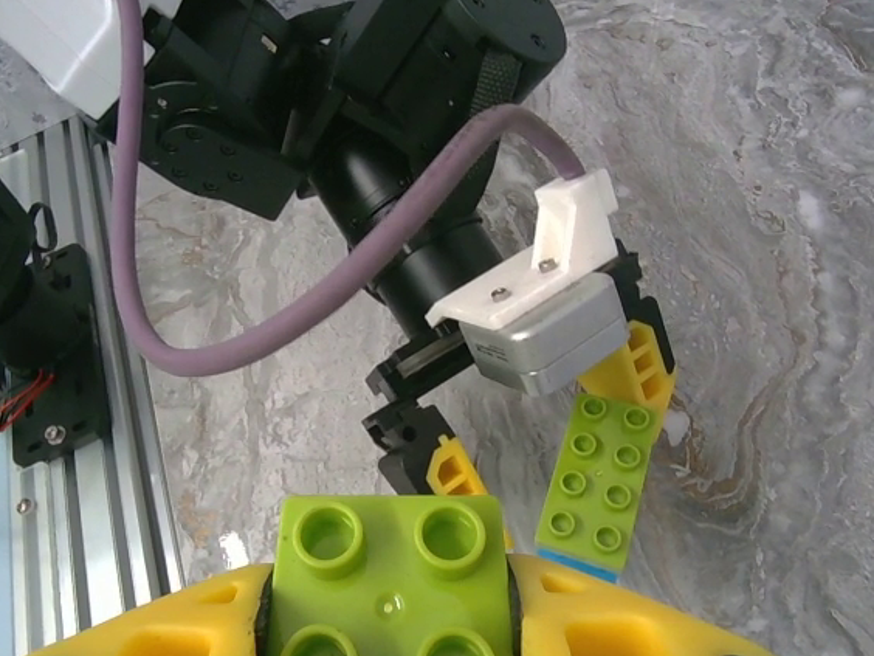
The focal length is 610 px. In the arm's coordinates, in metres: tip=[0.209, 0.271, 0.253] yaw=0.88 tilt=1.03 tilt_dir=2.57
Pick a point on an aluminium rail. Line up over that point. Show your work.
Aluminium rail: pixel (95, 506)
Where the gripper would land: (387, 592)
Gap right in the image ≈ -0.241 m
Gap up in the image ≈ 0.120 m
Image right, in the arm's axes = (cos(yaw), sin(yaw)) = (cos(0.88), sin(0.88)) = (0.637, 0.771)
Image up, in the arm's axes = (-sin(yaw), cos(yaw)) = (-0.771, 0.637)
Move = gap right * image right + gap up * image up = -0.241 * (0.637, 0.771) + 0.120 * (-0.771, 0.637) = (-0.246, -0.109) m
Goal = tip + move = (0.209, 0.271) + (-0.246, -0.109) = (-0.037, 0.162) m
Distance to move = sqrt((-0.246)^2 + (-0.109)^2) = 0.269 m
Already lined up (within 0.02 m)? 0.269 >= 0.02, so no
